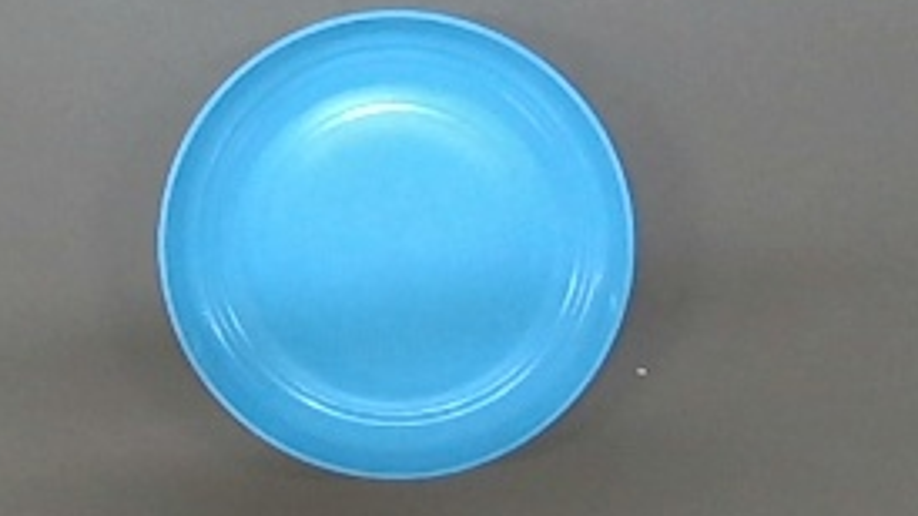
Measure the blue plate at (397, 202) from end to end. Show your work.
Actual size ≈ 19.8 cm
Edges: (159, 244), (631, 244)
Size in the image = 631 − 159 = 472 px
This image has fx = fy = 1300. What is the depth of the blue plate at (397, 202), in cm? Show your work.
Distance = focal length × actual size / size in the image = 1300 × 19.8 / 472 = 54.5 cm
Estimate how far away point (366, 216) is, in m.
0.560
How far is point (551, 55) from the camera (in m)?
0.555
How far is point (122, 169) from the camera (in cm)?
56.4
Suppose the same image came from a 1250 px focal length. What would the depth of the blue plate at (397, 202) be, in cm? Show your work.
Distance = focal length × actual size / size in the image = 1250 × 19.8 / 472 = 52.4 cm
